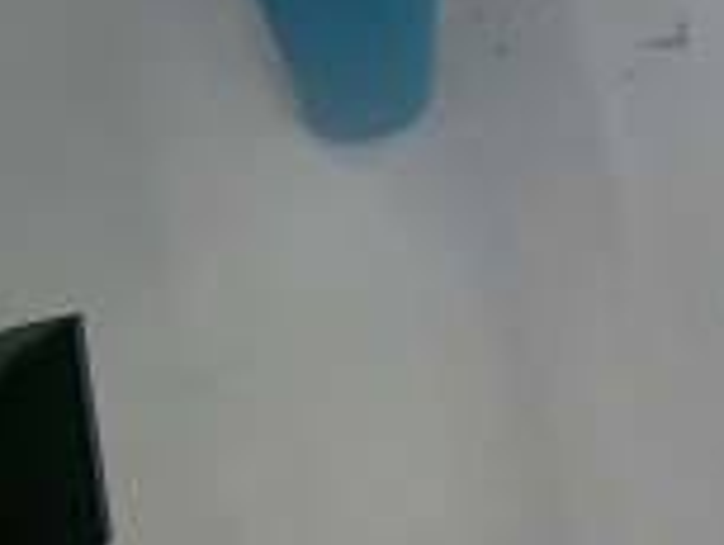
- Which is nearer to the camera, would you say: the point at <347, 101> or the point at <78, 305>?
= point at <347, 101>
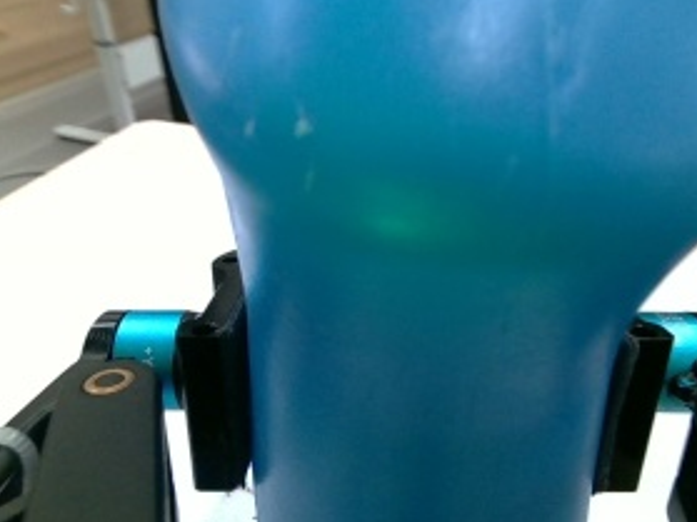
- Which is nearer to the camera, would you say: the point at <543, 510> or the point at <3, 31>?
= point at <543, 510>
